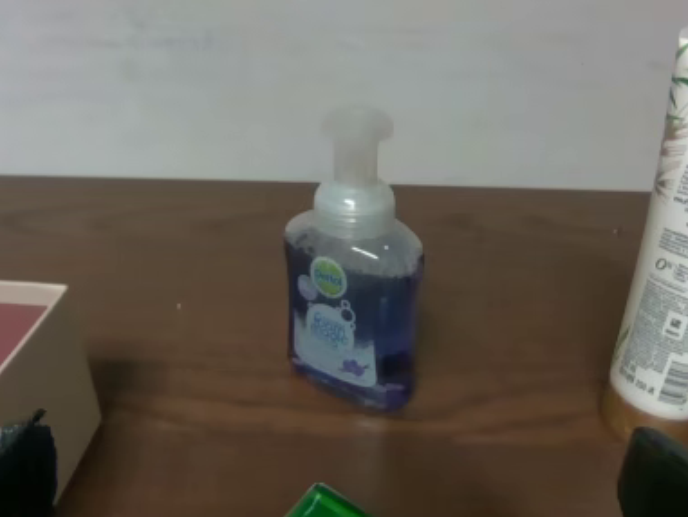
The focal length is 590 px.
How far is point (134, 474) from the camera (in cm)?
29.9
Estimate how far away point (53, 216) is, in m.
0.548
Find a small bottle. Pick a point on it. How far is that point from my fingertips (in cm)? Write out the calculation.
Where the fingertips would meet: at (329, 473), depth ≈ 9.5 cm
Small bottle: at (354, 252), depth ≈ 29.3 cm
Ahead = object depth − fingertip depth = 29.3 − 9.5 = 19.8 cm
Right of the fingertips ≈ 1.2 cm
Down from the fingertips ≈ -3.8 cm
Distance = √(ahead² + right² + down²) = √(19.8² + 1.2² + (-3.8)²) = 20.2 cm
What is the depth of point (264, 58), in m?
0.556
